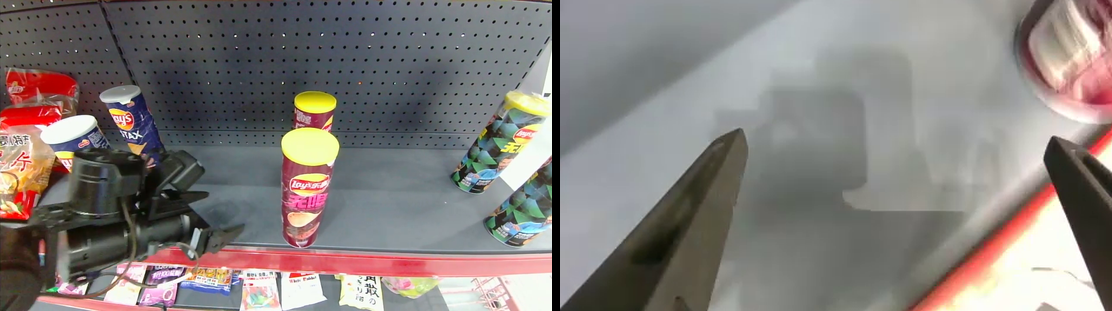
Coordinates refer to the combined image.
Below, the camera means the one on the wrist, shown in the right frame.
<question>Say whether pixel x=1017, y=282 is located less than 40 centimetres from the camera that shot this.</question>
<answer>yes</answer>
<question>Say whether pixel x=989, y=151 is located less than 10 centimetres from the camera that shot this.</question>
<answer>no</answer>
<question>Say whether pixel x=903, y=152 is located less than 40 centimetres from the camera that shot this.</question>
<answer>yes</answer>
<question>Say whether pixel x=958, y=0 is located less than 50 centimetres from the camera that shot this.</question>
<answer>yes</answer>
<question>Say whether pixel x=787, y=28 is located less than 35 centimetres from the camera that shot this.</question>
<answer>yes</answer>
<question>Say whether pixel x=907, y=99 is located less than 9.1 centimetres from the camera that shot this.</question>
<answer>no</answer>
